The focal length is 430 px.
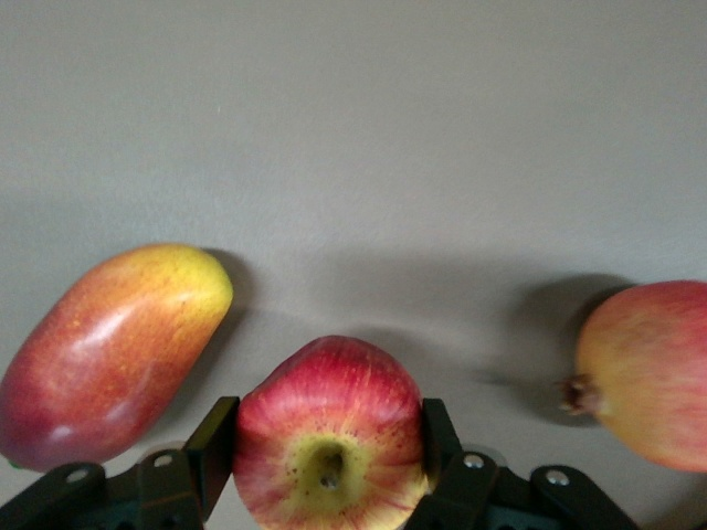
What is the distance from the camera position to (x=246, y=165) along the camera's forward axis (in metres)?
0.22

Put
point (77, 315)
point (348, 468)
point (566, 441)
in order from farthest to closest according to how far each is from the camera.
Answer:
point (566, 441) > point (77, 315) > point (348, 468)

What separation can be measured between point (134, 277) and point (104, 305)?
0.050 feet

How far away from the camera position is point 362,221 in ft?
0.71

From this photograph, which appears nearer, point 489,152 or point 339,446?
point 339,446

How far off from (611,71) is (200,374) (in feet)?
0.84

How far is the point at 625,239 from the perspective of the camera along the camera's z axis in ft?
0.69

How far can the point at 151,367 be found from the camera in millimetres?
175

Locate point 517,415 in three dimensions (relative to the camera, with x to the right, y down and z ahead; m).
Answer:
(0.080, 0.073, 0.212)

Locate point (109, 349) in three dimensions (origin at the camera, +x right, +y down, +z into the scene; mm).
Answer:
(-97, 31, 167)

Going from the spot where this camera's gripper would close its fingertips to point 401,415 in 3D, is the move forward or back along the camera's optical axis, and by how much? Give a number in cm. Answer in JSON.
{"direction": "back", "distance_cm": 3.2}

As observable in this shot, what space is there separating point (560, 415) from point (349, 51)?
0.692 feet

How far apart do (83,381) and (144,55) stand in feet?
0.54

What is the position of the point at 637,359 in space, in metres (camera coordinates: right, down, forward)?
(0.103, 0.033, 0.155)

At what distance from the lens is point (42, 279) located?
22.2 centimetres

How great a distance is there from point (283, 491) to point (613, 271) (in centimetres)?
18.1

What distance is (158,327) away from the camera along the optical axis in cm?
17.3

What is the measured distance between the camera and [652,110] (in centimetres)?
20.9

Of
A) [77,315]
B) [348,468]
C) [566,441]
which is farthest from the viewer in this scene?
[566,441]

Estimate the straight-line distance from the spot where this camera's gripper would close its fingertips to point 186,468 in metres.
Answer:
0.07

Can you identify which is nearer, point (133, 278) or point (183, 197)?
point (133, 278)

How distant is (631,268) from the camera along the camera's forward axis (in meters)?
0.21

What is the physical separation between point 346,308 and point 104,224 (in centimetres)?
13.3

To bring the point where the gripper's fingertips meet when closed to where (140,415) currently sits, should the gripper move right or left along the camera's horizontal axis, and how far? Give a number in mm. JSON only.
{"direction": "left", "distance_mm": 81}

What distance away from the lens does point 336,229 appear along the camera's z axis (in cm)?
21.6

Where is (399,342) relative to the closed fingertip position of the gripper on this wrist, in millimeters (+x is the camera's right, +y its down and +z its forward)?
(32, -26, 51)

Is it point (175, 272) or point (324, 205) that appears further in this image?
point (324, 205)
